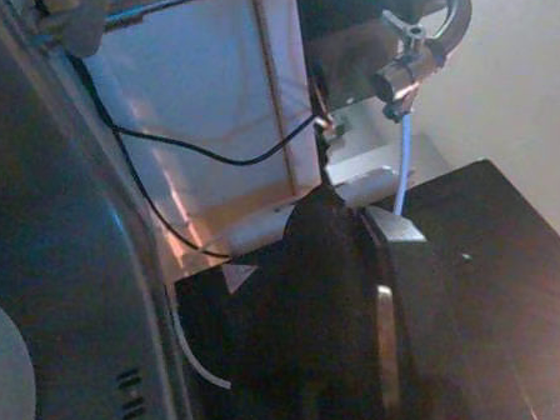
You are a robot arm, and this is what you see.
* **more distant: the surface at 538,405 or the surface at 223,159:** the surface at 223,159
* **Distance (the surface at 124,56, the surface at 305,70):** 195 mm
* **Euclidean the surface at 115,240–the surface at 19,383:** 147 mm
* **the surface at 115,240 camera distance:** 521 mm
* **camera-to-surface at 19,383 distance:** 453 mm
* **the surface at 305,70 z distance from camera:** 564 mm
* **spatial distance the surface at 538,405 to the surface at 123,360:** 385 mm
